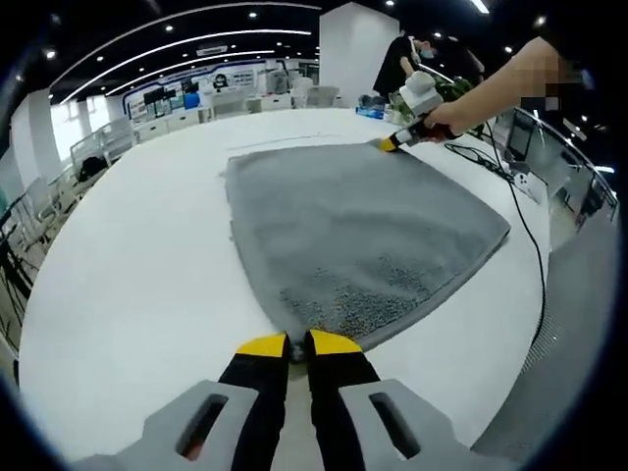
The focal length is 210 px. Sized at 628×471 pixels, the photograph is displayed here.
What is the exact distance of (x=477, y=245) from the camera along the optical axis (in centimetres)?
18.0

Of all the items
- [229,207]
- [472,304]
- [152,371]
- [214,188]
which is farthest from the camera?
[214,188]

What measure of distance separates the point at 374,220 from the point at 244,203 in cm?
14.1

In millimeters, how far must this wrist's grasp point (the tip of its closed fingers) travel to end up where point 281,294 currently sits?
26

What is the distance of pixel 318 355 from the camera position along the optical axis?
0.274 ft

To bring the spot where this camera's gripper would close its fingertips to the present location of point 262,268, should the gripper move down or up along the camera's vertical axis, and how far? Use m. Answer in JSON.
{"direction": "up", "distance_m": 0.028}

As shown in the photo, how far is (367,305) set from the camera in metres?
0.134

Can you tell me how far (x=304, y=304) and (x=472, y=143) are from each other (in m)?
1.297

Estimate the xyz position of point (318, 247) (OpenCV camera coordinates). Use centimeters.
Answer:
(0.9, 0.7, 17.4)

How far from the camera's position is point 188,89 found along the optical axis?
3840mm

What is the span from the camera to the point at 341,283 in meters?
0.148

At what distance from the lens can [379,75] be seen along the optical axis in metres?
1.277

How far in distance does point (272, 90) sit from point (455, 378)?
3.646 meters

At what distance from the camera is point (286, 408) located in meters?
0.089

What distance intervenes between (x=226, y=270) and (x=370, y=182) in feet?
0.723

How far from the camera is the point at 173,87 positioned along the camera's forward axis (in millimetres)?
3594

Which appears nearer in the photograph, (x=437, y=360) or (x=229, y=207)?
(x=437, y=360)

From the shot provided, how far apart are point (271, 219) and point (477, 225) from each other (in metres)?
0.261

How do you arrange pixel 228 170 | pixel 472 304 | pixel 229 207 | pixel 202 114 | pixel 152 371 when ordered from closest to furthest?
1. pixel 152 371
2. pixel 472 304
3. pixel 229 207
4. pixel 228 170
5. pixel 202 114

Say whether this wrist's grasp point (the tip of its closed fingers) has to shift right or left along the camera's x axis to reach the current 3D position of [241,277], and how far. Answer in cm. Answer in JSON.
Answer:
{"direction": "left", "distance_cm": 5.0}

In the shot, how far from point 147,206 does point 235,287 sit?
0.733ft

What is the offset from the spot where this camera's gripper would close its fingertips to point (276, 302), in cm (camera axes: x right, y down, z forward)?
(-1.9, -0.7, 1.3)

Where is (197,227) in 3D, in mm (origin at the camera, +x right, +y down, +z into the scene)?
(-121, -13, 207)

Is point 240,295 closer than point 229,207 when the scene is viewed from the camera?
Yes

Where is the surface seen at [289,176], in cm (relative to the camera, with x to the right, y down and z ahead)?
(-2.4, -8.5, 27.2)

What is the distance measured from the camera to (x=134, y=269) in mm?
157

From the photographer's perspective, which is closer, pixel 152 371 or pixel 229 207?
pixel 152 371
